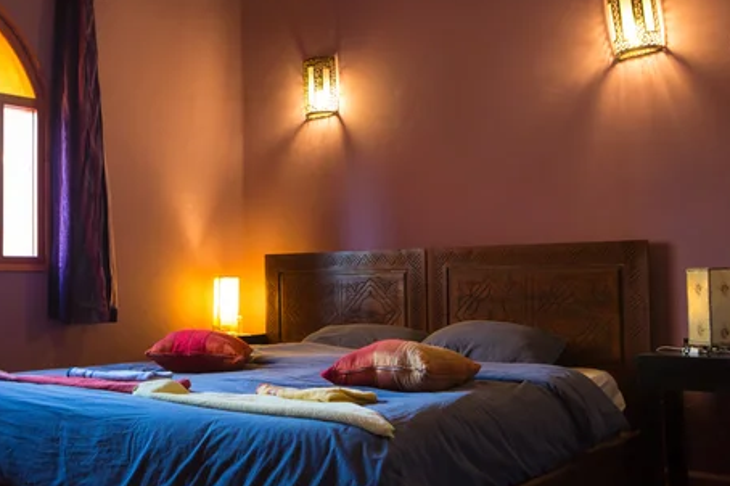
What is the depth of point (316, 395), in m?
2.46
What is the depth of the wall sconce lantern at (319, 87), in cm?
500.4
